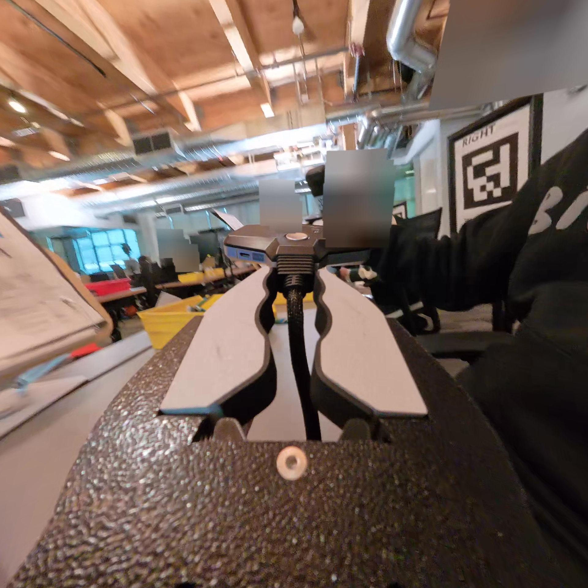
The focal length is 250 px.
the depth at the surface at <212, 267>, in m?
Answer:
About 4.130 meters.
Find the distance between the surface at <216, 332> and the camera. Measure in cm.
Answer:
Looks like 8.6 centimeters.
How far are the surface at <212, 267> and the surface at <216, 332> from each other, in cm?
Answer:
About 428.2 centimeters.
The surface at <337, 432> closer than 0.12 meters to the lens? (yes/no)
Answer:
no
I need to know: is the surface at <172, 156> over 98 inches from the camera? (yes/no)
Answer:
yes
